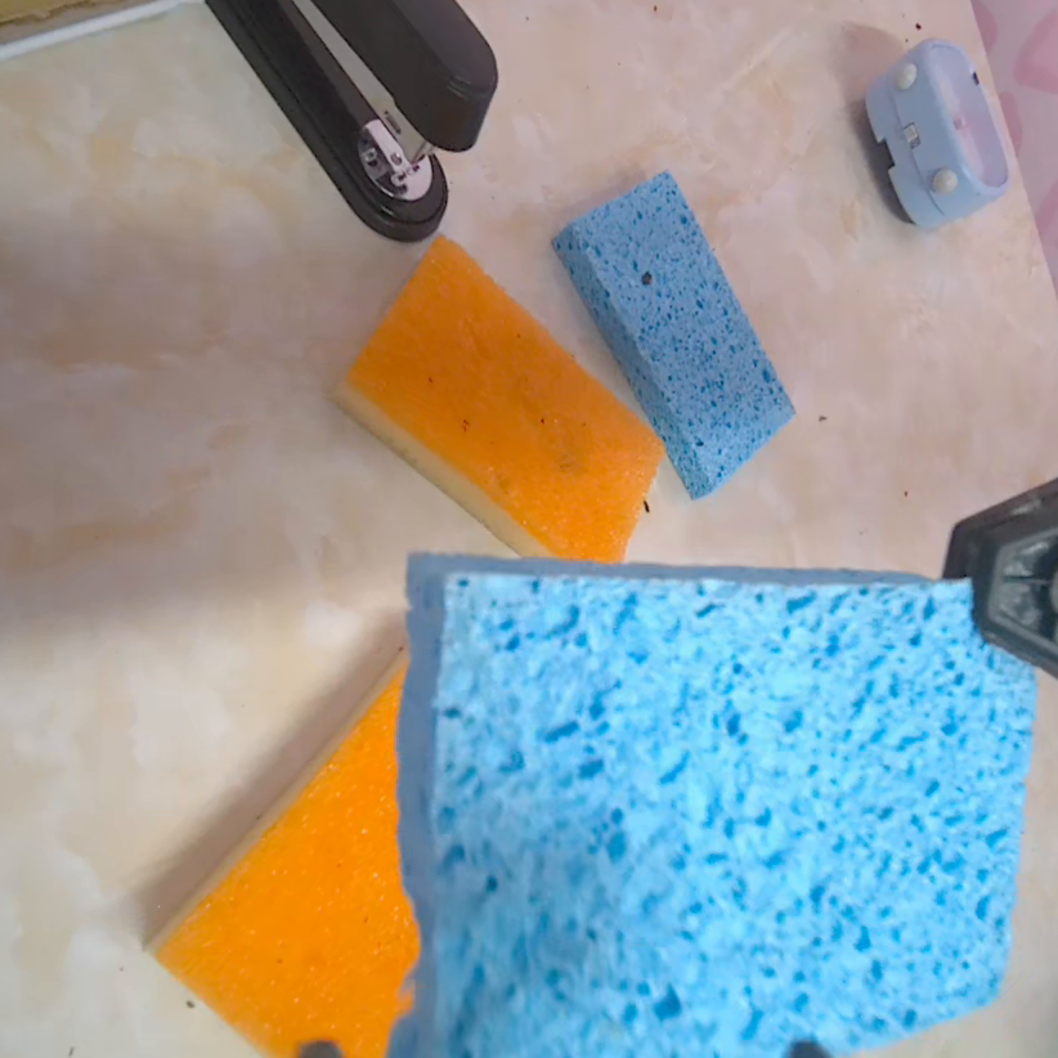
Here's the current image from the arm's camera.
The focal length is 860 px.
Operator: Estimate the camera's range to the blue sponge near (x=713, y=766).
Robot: 12.5 cm
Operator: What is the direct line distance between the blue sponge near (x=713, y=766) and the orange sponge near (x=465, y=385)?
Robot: 20.3 cm
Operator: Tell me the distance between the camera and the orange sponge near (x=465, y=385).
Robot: 29.8 cm
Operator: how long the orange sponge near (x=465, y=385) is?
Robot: 11.6 cm
